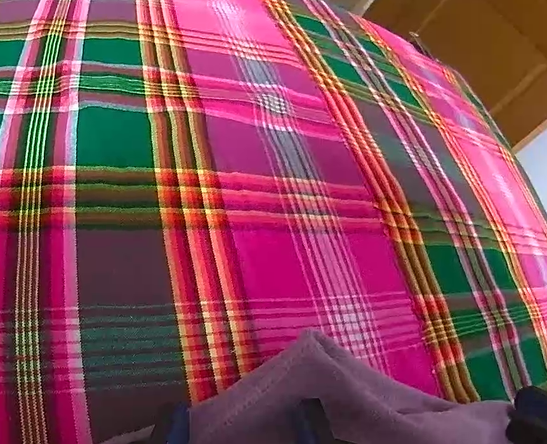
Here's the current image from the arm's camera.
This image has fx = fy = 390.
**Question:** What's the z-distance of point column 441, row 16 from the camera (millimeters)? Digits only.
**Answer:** 1263

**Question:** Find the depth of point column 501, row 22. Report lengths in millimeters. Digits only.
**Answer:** 1021

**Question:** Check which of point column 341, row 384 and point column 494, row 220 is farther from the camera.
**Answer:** point column 494, row 220

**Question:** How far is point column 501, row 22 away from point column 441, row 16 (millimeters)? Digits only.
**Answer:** 289

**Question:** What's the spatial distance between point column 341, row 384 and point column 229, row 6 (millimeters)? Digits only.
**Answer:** 324

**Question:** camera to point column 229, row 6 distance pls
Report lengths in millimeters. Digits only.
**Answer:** 318

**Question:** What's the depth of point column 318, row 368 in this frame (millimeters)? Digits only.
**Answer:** 126

